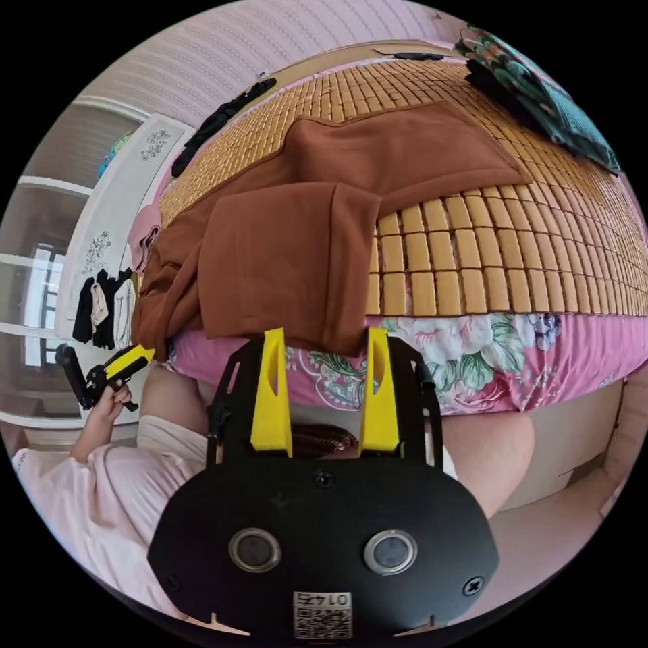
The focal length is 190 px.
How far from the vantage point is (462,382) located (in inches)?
5.09

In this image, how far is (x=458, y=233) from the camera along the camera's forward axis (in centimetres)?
12.4

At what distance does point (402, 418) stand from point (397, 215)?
16.8 centimetres

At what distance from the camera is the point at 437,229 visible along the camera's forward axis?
13.2cm

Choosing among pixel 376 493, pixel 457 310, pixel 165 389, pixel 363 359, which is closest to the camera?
pixel 376 493

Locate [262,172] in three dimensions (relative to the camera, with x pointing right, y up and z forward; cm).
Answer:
(-10.2, 25.8, 23.2)

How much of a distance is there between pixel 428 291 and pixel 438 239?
0.154 feet

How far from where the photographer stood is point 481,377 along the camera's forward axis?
0.121m

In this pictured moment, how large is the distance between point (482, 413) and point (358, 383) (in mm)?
131

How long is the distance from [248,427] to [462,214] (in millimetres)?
212

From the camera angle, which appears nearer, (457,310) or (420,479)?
(420,479)

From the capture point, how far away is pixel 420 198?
0.137m

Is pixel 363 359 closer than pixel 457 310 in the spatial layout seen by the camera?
No

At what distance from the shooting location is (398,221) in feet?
0.486

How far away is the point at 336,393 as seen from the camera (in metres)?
0.180

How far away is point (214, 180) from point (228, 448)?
0.542 metres

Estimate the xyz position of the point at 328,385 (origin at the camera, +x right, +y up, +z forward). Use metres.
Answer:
(0.003, -0.051, 0.181)

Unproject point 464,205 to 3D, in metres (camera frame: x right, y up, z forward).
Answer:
(0.125, 0.114, 0.119)

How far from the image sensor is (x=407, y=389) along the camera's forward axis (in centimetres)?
7.7

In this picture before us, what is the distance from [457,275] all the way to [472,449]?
15.3 centimetres

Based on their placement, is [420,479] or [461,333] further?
[461,333]

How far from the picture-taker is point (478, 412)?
0.448 ft

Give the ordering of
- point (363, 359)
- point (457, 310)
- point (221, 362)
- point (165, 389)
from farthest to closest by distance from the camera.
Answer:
point (165, 389), point (221, 362), point (363, 359), point (457, 310)
